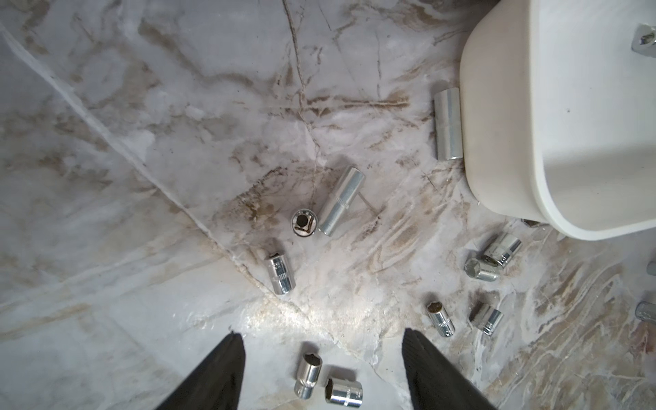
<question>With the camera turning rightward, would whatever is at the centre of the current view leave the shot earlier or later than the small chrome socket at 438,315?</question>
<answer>earlier</answer>
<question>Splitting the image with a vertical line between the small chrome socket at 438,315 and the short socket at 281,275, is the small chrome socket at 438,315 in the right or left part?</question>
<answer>right</answer>
